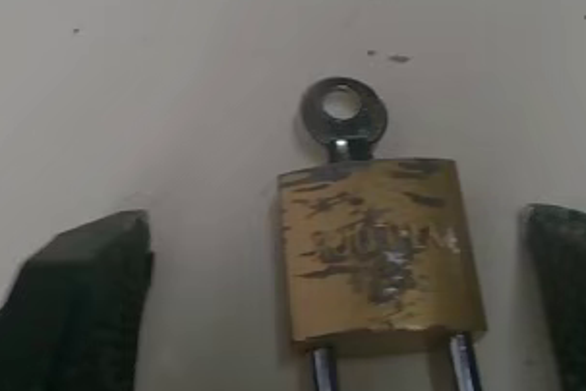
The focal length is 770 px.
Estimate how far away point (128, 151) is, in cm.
11.4
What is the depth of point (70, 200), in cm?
11.0
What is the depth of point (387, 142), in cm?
11.2
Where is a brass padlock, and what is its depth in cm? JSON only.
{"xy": [380, 271], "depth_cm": 9.1}
